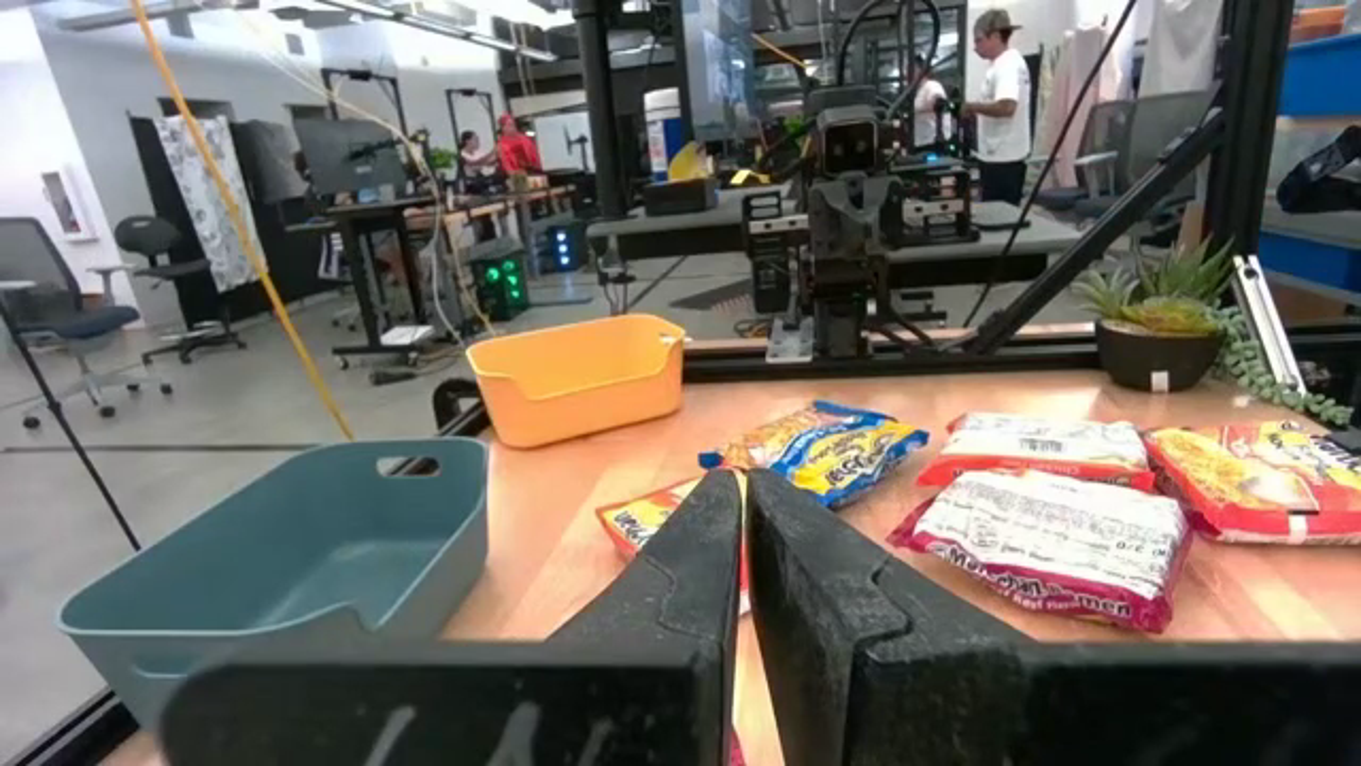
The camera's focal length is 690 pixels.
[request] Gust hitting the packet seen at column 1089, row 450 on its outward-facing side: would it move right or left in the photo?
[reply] left
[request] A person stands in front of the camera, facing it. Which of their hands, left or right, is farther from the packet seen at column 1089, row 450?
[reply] right
